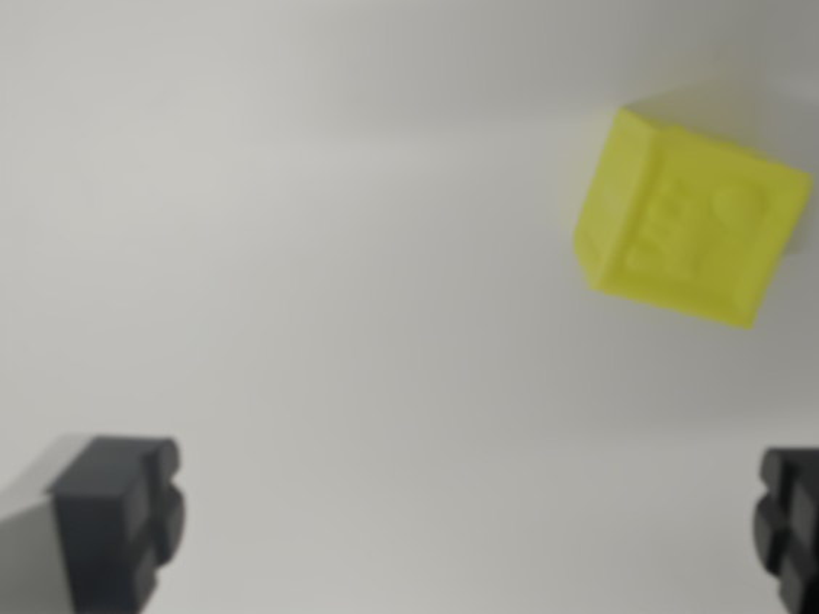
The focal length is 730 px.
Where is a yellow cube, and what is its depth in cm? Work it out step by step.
Position in the image: (689, 215)
Endpoints: (590, 190), (778, 256)
Size in pixels = √((778 − 590)² + (256 − 190)²) = 199 px
Actual size ≈ 6.8 cm
Distance = focal length × actual size / size in pixels = 730 × 6.8 / 199 = 24.9 cm
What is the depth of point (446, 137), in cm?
27.3
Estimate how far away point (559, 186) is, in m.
0.279
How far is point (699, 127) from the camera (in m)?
0.272
